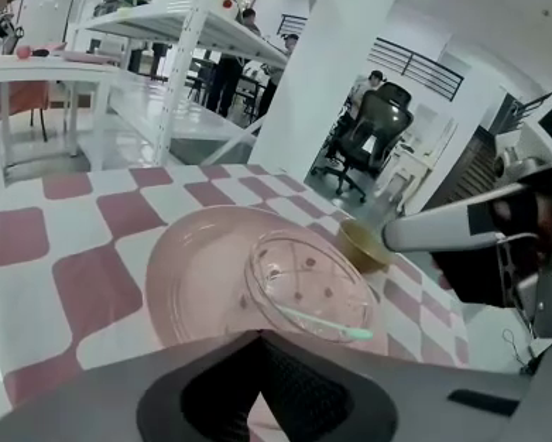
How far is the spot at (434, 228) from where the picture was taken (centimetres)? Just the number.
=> 13.6
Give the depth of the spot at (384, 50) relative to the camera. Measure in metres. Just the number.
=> 4.368
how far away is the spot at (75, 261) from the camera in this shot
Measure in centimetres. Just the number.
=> 14.5
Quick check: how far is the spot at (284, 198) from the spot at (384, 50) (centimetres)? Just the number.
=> 644.6
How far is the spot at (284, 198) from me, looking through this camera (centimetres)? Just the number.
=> 46.3
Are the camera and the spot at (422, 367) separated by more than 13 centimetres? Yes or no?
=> No.
